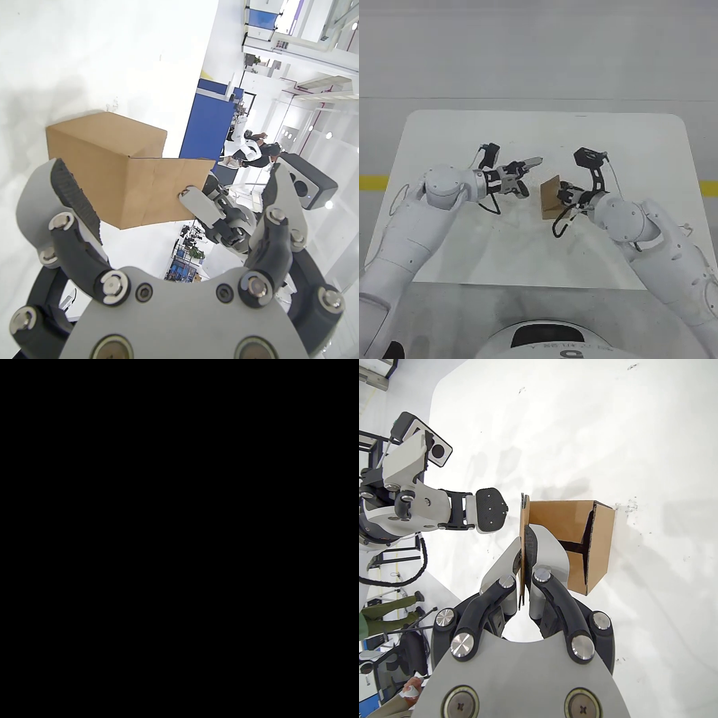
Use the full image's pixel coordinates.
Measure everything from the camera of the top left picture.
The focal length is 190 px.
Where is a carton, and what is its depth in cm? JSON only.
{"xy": [103, 158], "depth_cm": 15.3}
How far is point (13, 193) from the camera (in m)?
0.148
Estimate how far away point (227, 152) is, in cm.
249.2
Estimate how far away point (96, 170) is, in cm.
16.1
